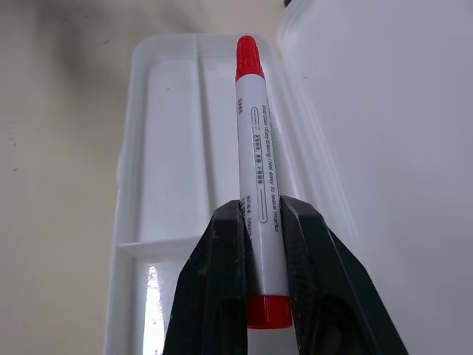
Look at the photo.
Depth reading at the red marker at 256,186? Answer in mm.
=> 93
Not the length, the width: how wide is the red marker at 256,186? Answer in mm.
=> 12
